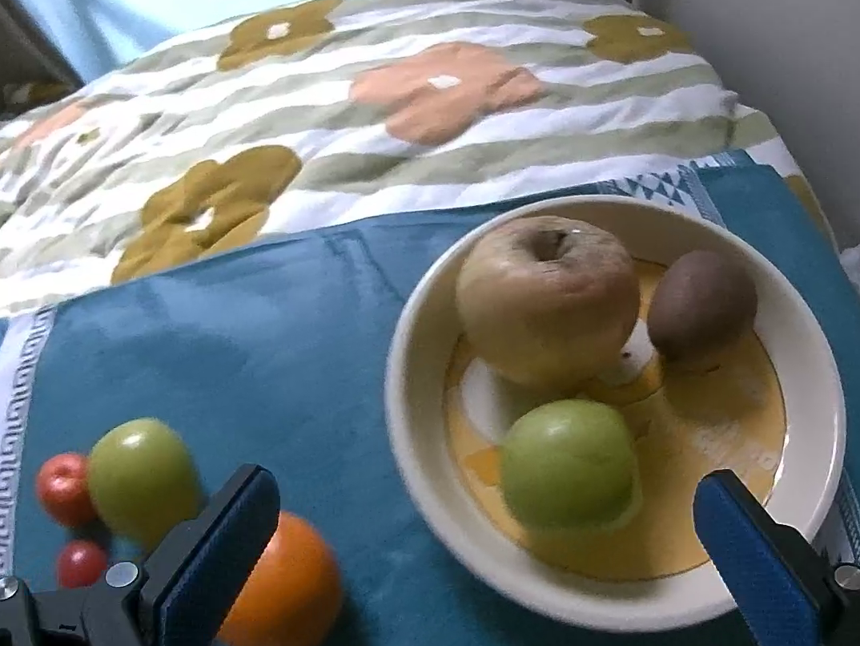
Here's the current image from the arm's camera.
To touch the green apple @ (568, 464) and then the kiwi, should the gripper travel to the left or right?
right
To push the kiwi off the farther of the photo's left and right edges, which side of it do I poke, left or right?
right
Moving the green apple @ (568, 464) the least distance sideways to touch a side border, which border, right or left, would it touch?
right
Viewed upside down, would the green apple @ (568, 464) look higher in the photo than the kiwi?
yes
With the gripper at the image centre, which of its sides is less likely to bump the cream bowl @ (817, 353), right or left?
left
